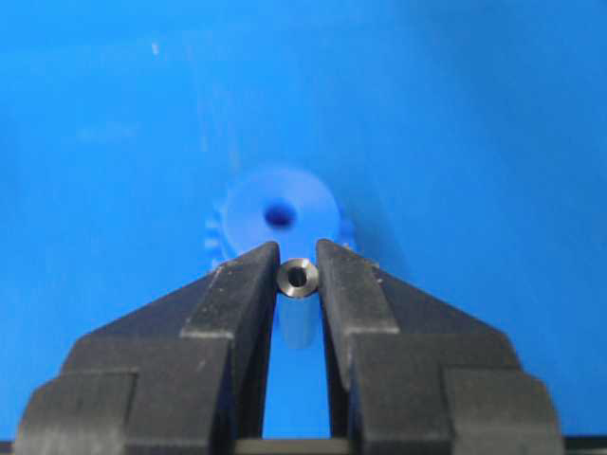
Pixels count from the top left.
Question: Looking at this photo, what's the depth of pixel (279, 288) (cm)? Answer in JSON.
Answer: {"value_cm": 15.2}

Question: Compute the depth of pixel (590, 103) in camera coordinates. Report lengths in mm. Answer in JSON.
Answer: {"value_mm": 349}

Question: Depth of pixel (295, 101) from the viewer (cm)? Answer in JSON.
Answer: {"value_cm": 33.8}

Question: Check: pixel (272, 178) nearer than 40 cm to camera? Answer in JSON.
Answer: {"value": true}

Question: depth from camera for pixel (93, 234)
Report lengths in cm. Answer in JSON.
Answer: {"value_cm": 28.8}

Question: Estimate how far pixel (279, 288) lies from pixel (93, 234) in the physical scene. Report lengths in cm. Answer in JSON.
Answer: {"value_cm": 16.5}

